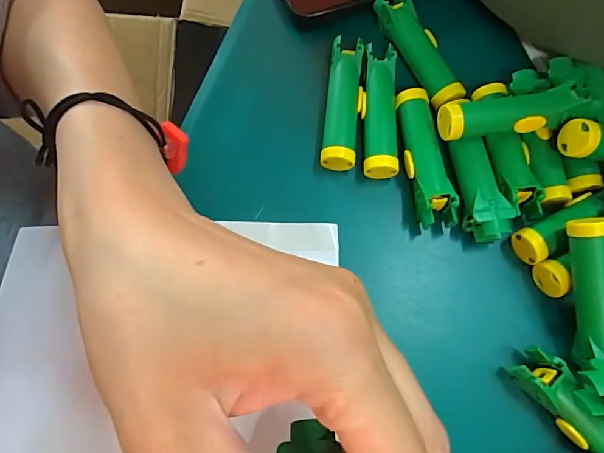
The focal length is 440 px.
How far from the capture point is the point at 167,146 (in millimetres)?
207

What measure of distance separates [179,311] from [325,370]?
3.9cm

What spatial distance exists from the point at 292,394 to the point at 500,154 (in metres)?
0.198

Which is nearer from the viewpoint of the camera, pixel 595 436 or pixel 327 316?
pixel 327 316

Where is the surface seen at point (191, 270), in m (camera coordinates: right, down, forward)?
(-0.029, 0.012, 0.118)

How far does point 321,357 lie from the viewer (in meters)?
0.106

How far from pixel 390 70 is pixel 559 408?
0.195 meters

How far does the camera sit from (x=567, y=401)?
21.3cm

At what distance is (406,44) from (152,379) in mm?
243

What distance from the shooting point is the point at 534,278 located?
0.802 feet

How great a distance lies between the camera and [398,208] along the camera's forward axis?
0.842ft

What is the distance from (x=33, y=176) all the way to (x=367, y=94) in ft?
0.767

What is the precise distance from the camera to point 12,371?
224 mm

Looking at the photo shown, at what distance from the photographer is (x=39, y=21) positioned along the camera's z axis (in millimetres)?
230

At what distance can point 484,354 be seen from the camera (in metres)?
0.240

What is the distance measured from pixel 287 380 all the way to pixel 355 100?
19.4 centimetres

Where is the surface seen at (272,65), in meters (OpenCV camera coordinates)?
(-0.019, -0.102, 0.279)

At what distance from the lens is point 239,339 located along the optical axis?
0.353ft

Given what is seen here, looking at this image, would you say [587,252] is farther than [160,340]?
Yes

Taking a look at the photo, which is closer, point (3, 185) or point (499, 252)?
point (499, 252)

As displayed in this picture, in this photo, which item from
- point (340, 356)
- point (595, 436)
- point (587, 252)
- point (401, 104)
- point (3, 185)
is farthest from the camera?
point (3, 185)

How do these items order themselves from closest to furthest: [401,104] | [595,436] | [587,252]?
[595,436], [587,252], [401,104]

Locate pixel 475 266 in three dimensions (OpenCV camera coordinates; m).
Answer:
(0.097, 0.022, 0.253)
